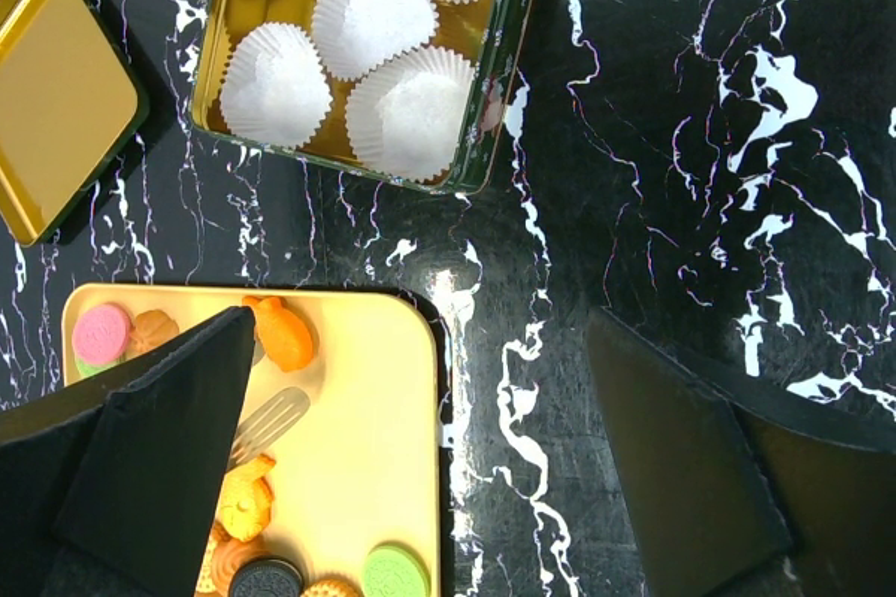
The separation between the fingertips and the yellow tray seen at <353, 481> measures 9.9 inches.
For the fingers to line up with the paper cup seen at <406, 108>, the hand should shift 0.3 inches to the left.
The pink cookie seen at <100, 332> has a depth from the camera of 16.8 inches.
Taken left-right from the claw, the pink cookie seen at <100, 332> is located 9.2 inches to the left.
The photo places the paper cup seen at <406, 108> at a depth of 12.7 inches.
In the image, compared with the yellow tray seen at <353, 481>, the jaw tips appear higher.
